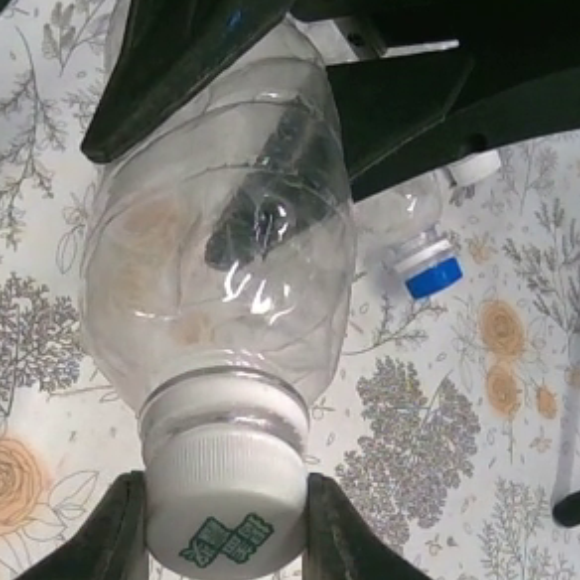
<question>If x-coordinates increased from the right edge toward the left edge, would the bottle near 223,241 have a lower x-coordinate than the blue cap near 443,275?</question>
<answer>no</answer>
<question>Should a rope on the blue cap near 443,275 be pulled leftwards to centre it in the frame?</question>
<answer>yes</answer>
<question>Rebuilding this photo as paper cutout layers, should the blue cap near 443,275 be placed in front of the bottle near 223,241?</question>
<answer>no</answer>
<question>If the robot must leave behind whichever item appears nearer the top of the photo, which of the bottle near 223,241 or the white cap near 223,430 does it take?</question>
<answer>the white cap</answer>
